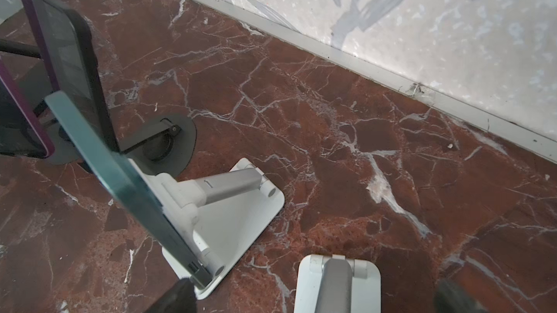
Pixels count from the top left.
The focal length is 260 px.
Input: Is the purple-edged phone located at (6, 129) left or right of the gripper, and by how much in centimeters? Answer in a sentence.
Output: My estimate is 30.0 cm left.
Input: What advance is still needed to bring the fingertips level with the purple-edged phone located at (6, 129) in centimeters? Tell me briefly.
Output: Approximately 16.6 cm.
